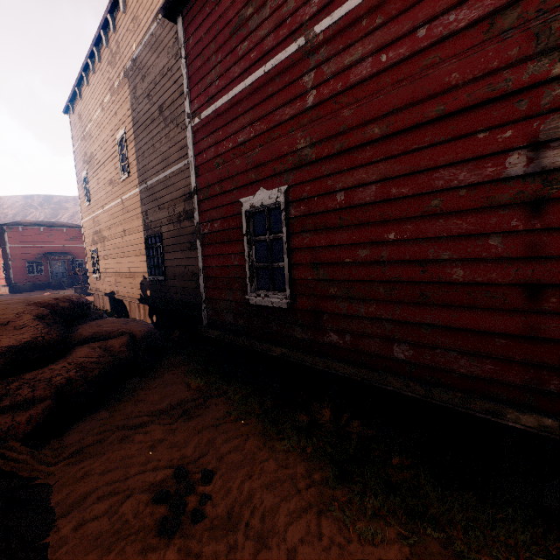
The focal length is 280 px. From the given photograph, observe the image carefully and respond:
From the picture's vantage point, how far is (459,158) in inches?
96.6

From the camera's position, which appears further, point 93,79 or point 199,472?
point 93,79

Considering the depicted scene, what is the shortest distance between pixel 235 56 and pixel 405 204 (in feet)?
12.0

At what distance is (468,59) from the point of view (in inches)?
92.0

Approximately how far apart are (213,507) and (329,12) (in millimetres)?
5405

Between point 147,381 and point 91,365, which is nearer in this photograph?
point 91,365

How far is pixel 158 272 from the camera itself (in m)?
9.59

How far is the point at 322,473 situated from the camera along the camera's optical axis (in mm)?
3057

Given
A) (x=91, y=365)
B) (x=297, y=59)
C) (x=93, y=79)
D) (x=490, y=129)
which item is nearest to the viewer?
(x=490, y=129)

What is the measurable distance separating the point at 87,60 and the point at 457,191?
15883 mm

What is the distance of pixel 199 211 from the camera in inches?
218

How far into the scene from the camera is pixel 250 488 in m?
2.93

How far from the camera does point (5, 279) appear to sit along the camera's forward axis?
99.2 ft

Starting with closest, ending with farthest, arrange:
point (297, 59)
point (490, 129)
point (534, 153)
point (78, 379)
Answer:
point (534, 153), point (490, 129), point (297, 59), point (78, 379)

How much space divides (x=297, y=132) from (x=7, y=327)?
5775 mm

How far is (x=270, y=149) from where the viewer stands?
13.2ft

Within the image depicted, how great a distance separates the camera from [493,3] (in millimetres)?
2199

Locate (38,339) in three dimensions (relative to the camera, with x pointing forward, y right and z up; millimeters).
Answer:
(4750, -4089, -1017)

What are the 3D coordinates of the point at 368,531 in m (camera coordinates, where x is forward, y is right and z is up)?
(2.36, 0.75, -2.12)

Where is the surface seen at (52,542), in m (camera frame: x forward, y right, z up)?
(2.41, -1.95, -2.26)

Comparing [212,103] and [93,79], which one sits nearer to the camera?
[212,103]

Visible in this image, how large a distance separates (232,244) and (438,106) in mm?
3424

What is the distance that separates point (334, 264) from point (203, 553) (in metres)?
3.01
